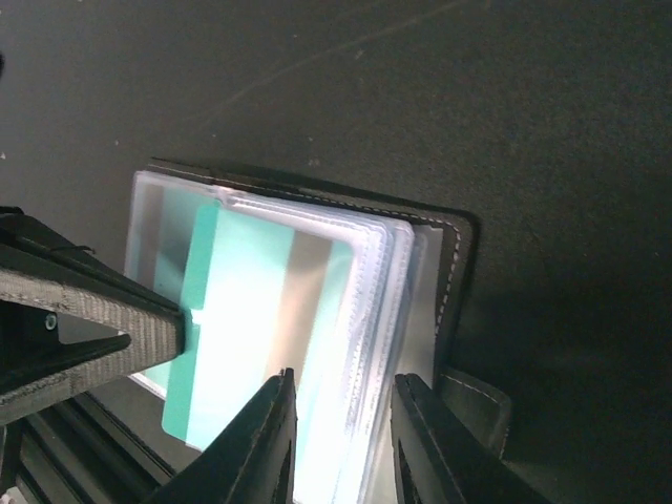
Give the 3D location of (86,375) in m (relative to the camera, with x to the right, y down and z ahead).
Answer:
(-0.081, 0.040, 0.134)

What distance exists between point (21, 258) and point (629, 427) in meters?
0.17

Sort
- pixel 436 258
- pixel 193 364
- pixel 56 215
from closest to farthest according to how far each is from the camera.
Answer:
pixel 436 258
pixel 193 364
pixel 56 215

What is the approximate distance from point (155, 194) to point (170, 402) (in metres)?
0.09

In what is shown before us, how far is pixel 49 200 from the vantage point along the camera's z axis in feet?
0.85

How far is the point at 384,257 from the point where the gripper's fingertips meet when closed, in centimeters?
3.9

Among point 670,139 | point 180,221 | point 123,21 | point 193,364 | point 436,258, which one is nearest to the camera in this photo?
point 670,139

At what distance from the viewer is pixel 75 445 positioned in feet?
0.77

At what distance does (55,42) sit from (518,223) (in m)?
0.30

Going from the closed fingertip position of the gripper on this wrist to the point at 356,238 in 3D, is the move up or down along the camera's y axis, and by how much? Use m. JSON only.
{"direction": "up", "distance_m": 0.037}

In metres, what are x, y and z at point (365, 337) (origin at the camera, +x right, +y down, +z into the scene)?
(0.010, 0.024, 0.117)

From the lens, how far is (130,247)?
0.19m

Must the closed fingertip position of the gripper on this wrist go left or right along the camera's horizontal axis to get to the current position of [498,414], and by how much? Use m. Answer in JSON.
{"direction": "right", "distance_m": 0.041}

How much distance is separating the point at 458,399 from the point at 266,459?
0.07m

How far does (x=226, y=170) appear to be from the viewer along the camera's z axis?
0.17m

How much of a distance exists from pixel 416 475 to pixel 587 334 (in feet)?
0.18

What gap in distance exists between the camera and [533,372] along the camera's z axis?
0.338ft

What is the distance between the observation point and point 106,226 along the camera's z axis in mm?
220

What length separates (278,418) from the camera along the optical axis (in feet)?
0.25

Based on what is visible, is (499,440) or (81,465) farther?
(81,465)

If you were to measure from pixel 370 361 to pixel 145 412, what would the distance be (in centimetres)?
13.8

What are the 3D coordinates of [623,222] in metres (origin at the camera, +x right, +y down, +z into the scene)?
(0.067, -0.007, 0.093)

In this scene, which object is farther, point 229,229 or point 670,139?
point 229,229

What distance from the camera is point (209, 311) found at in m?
0.14

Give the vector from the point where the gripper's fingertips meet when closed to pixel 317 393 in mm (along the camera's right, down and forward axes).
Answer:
(-7, 9, 27)

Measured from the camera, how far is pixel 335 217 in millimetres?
121

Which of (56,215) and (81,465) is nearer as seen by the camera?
(81,465)
